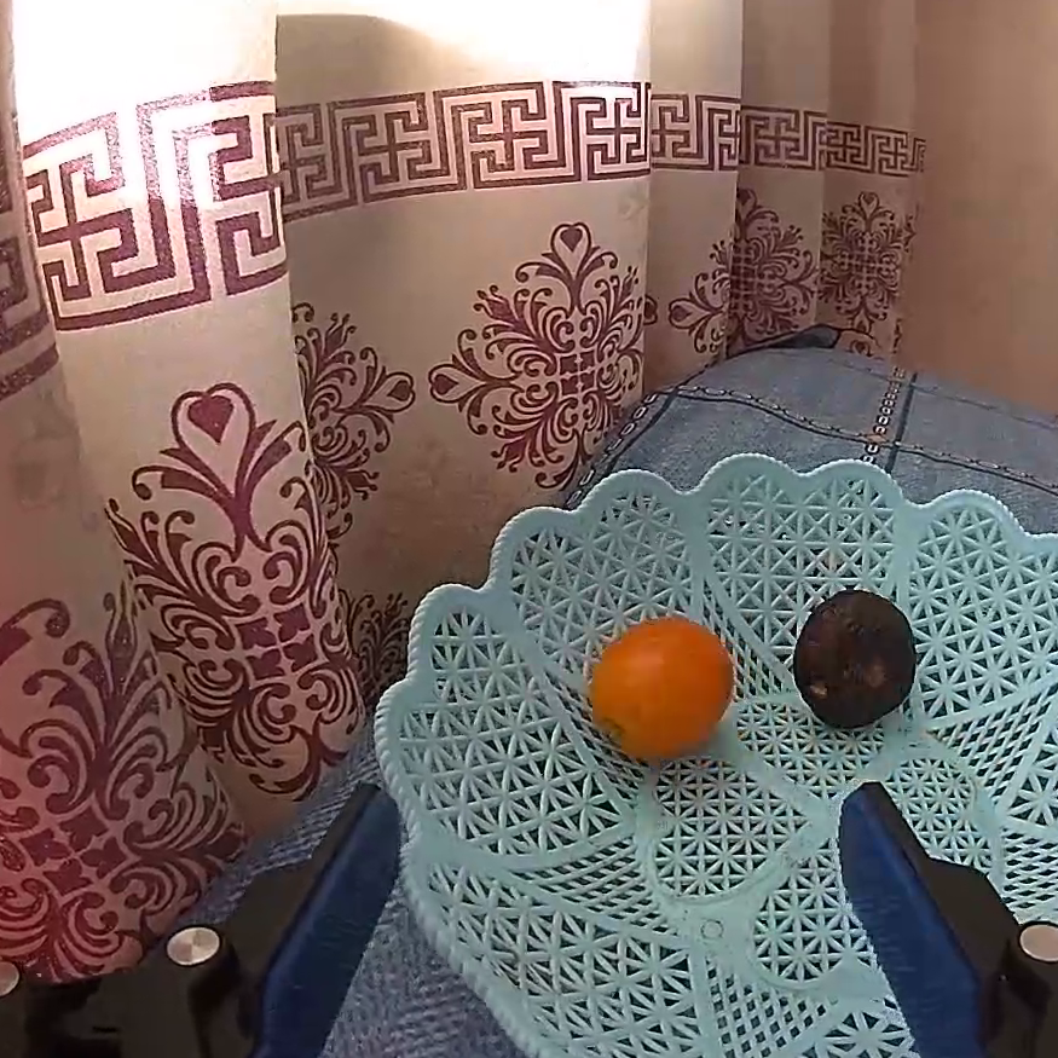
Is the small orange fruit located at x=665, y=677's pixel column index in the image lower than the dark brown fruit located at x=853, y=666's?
Yes.

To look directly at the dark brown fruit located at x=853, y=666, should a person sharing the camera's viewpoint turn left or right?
Right.

